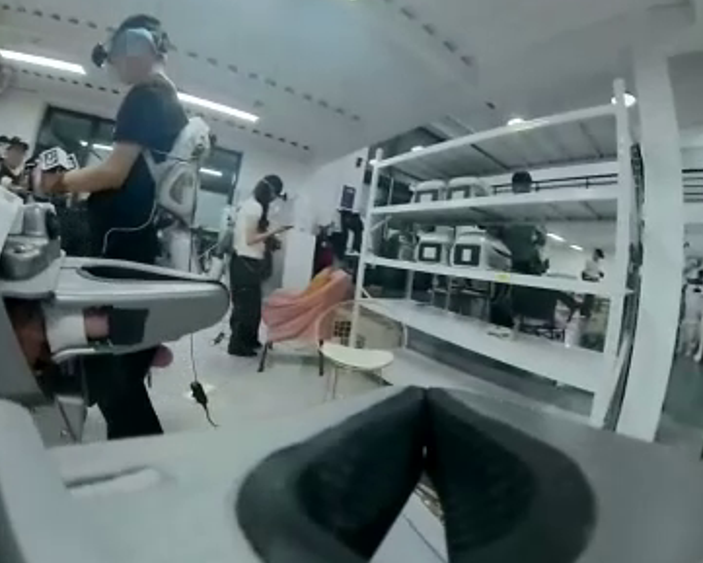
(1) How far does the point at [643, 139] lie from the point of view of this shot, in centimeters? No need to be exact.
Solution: It's roughly 99 cm from the lens.
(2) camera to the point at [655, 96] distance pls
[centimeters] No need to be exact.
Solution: About 89 cm from the camera.
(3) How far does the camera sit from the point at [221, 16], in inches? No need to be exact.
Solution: About 77 in from the camera.
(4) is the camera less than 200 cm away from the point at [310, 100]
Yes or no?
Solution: No.
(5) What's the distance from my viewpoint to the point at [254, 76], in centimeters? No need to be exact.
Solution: 294 cm.
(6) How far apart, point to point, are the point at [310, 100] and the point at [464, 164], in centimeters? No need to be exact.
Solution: About 238 cm, straight-line.
